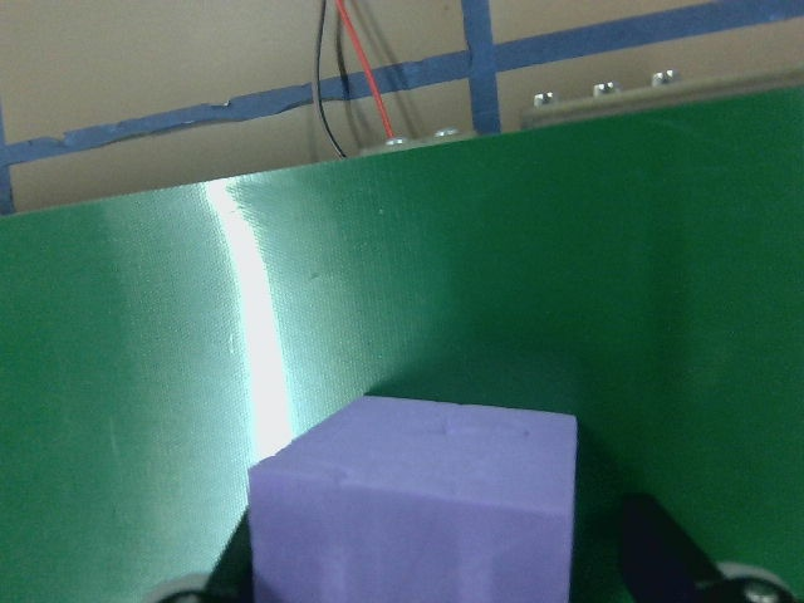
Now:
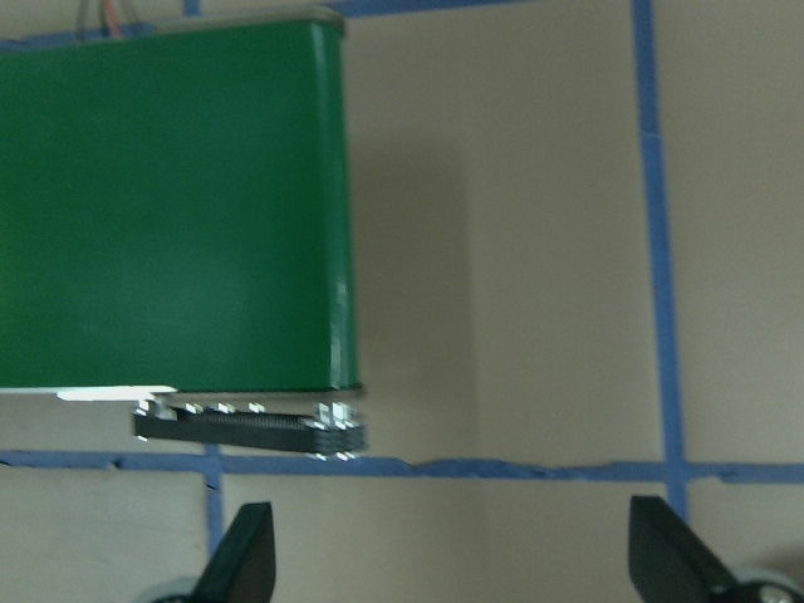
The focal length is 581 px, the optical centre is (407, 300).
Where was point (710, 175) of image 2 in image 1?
out of view
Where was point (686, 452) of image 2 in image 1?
out of view
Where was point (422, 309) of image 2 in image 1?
out of view
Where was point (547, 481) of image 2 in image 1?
out of view
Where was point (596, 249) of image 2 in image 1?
out of view
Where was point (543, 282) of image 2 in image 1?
out of view
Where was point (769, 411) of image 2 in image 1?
out of view
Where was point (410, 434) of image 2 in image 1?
out of view
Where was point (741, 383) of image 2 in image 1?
out of view
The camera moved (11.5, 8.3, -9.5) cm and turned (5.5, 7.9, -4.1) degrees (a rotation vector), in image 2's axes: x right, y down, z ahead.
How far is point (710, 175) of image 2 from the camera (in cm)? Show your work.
In image 1: out of view, so can't triangulate
Depth ≈ 28.0 cm
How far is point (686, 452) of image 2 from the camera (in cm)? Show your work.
In image 1: out of view, so can't triangulate
Depth ≈ 28.3 cm
